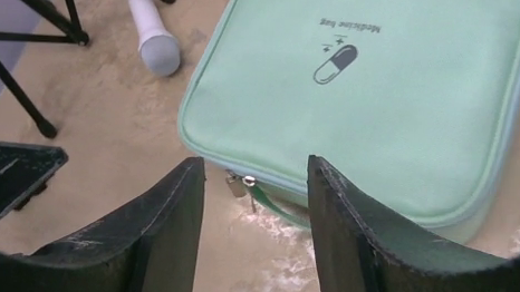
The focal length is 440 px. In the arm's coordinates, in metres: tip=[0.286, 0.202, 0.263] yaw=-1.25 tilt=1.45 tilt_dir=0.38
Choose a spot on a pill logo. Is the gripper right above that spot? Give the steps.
Pill logo: at (342, 59)
Where the gripper would land: (395, 289)
Offset right in the image ≈ 0.003 m
Offset up in the image ≈ 0.153 m
Image right, in the arm's axes = (cos(yaw), sin(yaw)) = (cos(-1.25), sin(-1.25)) = (0.315, -0.949)
Image up, in the arm's axes = (-sin(yaw), cos(yaw)) = (0.949, 0.315)
Move = offset right × image right + offset up × image up = 0.003 × (0.315, -0.949) + 0.153 × (0.949, 0.315) = (0.146, 0.045) m
Target = tip + move = (0.286, 0.202) + (0.146, 0.045) = (0.432, 0.247) m
Length of the move = √(0.146² + 0.045²) = 0.153 m
Lined up (within 0.02 m)? 0.153 ≥ 0.02, so no
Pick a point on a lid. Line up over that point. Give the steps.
Lid: at (376, 59)
Where the gripper would land: (395, 289)
Offset right in the image ≈ 0.029 m, after correcting for the viewing angle (in raw pixels, the point is left of the landing spot)
Offset up in the image ≈ 0.144 m
Image right, in the arm's axes = (cos(yaw), sin(yaw)) = (cos(-1.25), sin(-1.25)) = (0.315, -0.949)
Image up, in the arm's axes = (-sin(yaw), cos(yaw)) = (0.949, 0.315)
Move = offset right × image right + offset up × image up = 0.029 × (0.315, -0.949) + 0.144 × (0.949, 0.315) = (0.146, 0.018) m
Target = tip + move = (0.286, 0.202) + (0.146, 0.018) = (0.432, 0.220) m
Length of the move = √(0.146² + 0.018²) = 0.147 m
Lined up before the move (within 0.02 m)? 0.147 ≥ 0.02, so no
